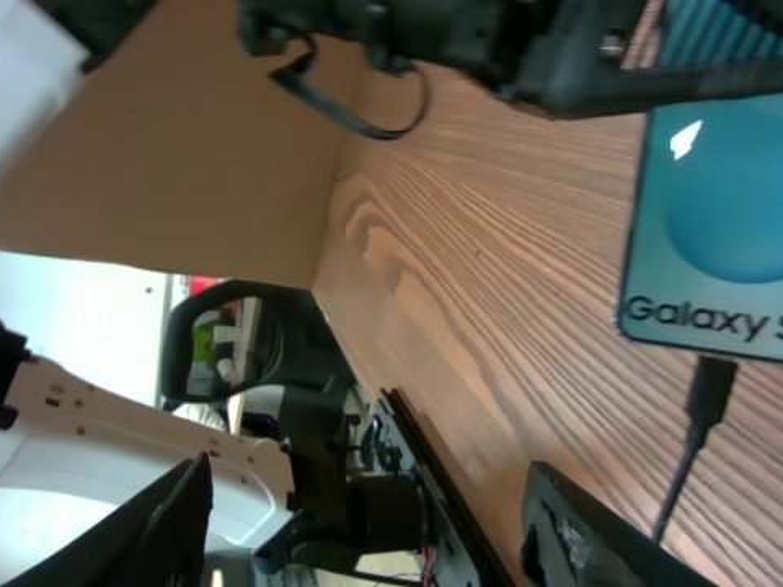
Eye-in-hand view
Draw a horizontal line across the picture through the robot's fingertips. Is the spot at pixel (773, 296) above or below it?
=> above
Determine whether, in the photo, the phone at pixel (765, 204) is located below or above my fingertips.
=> above
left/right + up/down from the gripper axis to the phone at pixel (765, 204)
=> right: 12.4 cm, up: 2.8 cm
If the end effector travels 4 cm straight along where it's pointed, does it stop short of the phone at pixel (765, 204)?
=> yes
